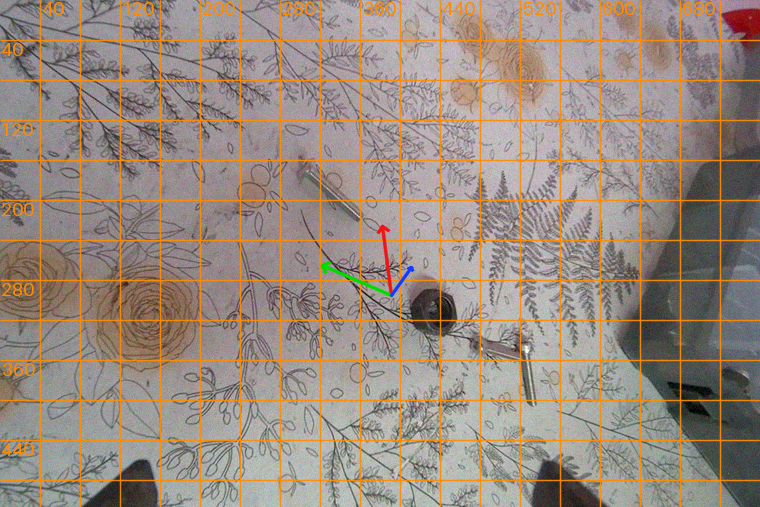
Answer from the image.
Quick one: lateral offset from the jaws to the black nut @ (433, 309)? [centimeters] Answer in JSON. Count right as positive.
{"right_cm": 4.4}
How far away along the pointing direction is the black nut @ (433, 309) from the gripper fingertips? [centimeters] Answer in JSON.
{"answer_cm": 10.7}
